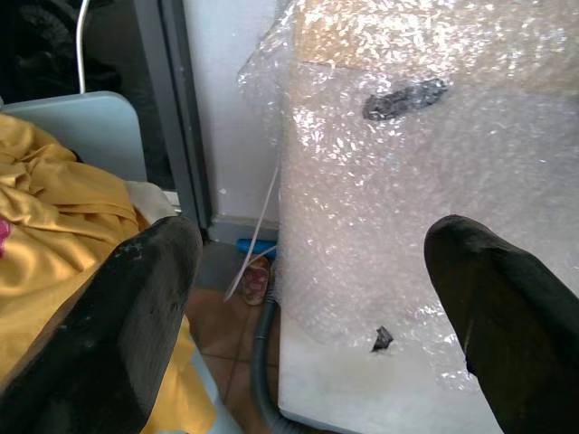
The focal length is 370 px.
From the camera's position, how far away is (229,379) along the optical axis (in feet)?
2.880

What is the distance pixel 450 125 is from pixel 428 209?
0.216 ft

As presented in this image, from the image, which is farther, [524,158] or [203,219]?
[203,219]

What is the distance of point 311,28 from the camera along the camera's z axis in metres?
0.247

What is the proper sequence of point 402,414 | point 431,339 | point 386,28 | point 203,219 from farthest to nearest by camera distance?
point 203,219 > point 402,414 > point 431,339 > point 386,28

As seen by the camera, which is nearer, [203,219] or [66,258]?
[66,258]

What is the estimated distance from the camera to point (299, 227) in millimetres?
339

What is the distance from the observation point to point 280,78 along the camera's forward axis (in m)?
0.274

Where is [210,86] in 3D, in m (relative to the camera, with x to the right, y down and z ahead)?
(-0.199, -0.311, 0.864)

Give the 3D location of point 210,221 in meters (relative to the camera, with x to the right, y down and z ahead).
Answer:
(-0.250, 0.011, 1.090)

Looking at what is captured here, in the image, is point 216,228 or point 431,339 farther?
point 216,228

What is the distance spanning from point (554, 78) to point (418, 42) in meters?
0.085

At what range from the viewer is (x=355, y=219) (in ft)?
0.999

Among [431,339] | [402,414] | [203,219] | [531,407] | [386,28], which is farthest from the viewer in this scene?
[203,219]

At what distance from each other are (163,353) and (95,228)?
0.262 metres

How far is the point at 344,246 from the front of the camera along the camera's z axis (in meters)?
0.322

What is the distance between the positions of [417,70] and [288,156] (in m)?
0.120

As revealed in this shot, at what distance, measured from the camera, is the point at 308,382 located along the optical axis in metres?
0.621

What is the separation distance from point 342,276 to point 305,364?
11.66 inches

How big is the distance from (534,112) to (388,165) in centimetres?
9.7

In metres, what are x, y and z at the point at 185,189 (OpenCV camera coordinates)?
(-0.296, -0.076, 1.000)

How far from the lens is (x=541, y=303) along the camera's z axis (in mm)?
61

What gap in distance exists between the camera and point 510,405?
0.227ft
